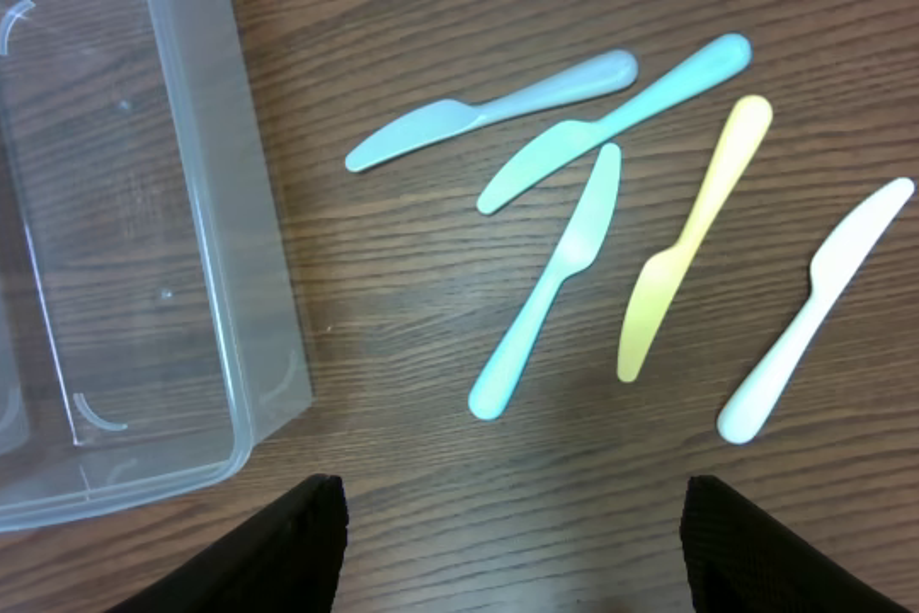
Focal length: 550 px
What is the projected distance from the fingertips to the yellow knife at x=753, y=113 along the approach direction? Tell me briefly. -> Around 24.8 centimeters forward.
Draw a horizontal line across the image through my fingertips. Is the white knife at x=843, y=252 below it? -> No.
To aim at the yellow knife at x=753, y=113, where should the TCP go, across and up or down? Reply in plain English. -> 13.6 centimeters to the right and 4.1 centimeters up to line up with the yellow knife at x=753, y=113.
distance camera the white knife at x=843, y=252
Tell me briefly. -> About 30.3 centimeters from the camera.
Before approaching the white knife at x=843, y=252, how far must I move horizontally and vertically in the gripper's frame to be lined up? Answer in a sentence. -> The sideways and vertical offset from the gripper's axis to the white knife at x=843, y=252 is 18.6 centimeters to the right and 2.9 centimeters down.
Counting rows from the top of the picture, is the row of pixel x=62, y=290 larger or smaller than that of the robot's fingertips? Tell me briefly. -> The row number is smaller for pixel x=62, y=290.
